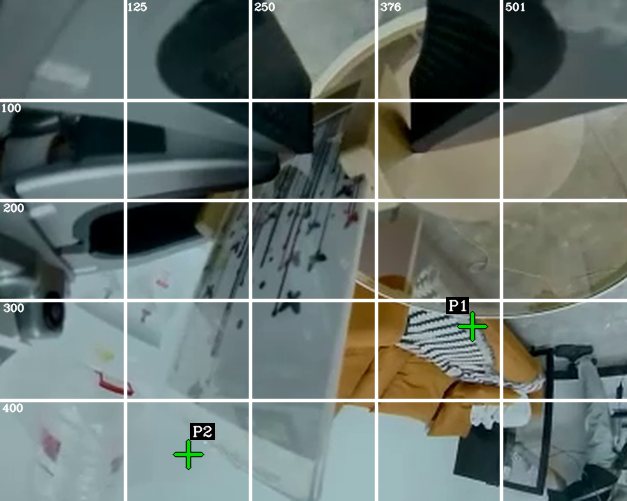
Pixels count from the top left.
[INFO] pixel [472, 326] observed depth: 75 cm
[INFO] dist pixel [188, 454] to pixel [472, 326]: 110 cm
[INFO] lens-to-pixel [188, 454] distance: 74 cm
